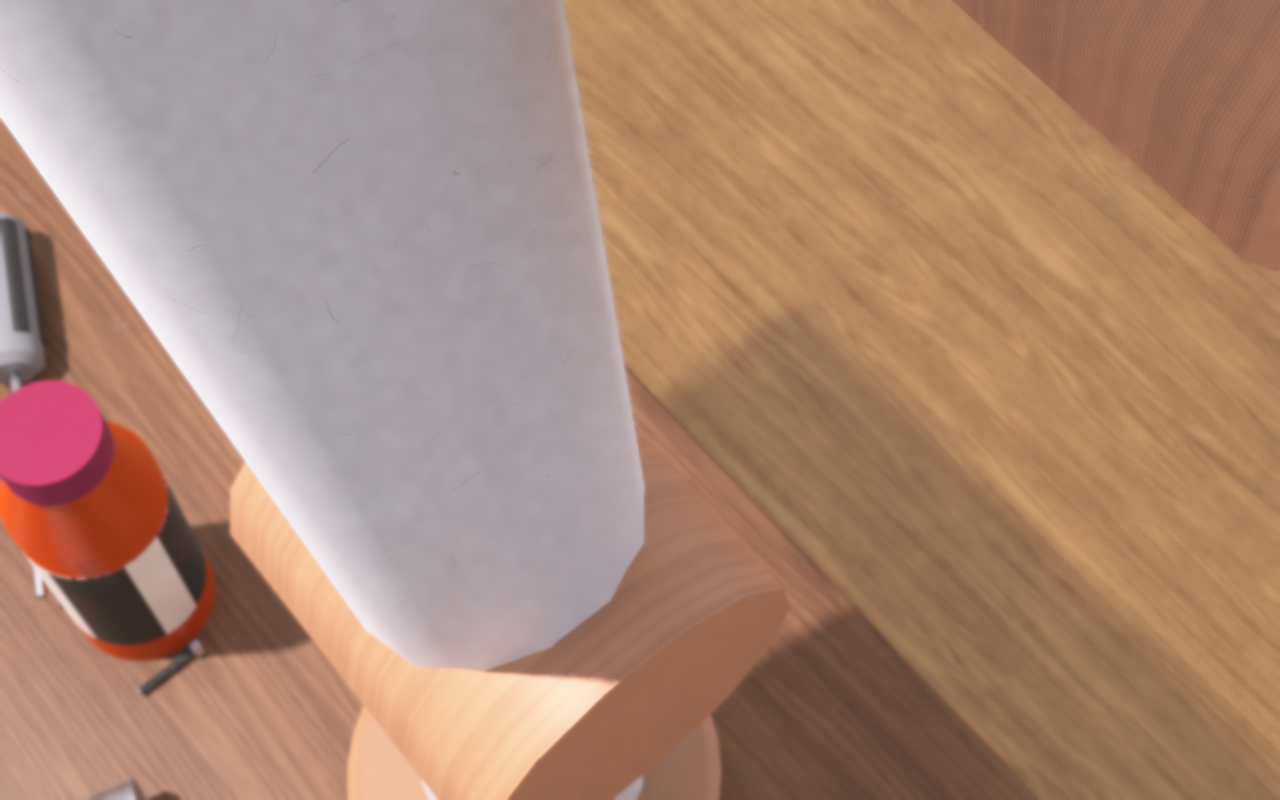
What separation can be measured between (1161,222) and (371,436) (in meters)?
1.572

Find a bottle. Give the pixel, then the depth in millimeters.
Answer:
[100, 523], 486 millimeters

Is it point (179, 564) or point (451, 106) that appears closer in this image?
point (451, 106)

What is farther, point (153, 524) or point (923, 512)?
point (923, 512)

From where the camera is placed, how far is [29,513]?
1.577 ft

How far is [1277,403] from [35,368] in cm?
127.9

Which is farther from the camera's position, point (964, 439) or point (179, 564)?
point (964, 439)

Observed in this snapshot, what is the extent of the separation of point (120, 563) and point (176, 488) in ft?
0.300

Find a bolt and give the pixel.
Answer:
(192, 650)

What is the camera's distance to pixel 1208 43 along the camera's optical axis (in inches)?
6.14

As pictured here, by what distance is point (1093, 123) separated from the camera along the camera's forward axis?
180 millimetres

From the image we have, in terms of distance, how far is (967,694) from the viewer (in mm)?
1496

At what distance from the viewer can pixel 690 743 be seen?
519mm

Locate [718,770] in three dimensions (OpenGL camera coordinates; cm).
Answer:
(2.2, -10.5, -51.9)

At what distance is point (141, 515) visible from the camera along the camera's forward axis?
0.495 m

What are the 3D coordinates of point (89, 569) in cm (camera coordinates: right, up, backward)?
(-15.0, -4.6, -49.7)

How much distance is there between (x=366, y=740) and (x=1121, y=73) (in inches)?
15.44

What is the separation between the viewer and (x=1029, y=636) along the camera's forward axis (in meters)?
1.520

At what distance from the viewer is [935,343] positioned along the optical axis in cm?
164.5
